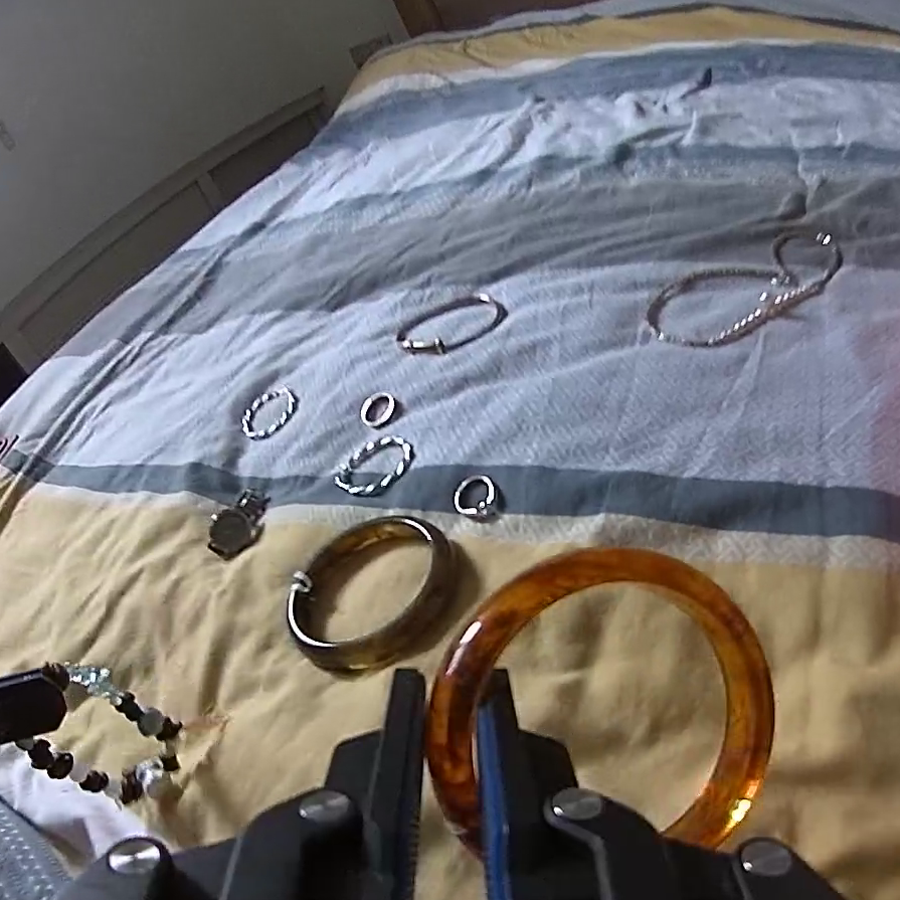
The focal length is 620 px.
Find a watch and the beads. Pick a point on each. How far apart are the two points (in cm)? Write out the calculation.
Watch: pixel (236, 527), depth ≈ 32.0 cm
Beads: pixel (114, 733), depth ≈ 25.7 cm
Offset across the image ≈ 11.1 cm
Depth offset = 32.0 - 25.7 = 6.3 cm
Straight-line distance = sqrt(offset across the image^2 + depth offset^2) = sqrt(11.1^2 + 6.3^2) = 12.8 cm
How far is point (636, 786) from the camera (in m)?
0.16
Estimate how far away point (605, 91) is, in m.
0.74
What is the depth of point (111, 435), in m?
0.47
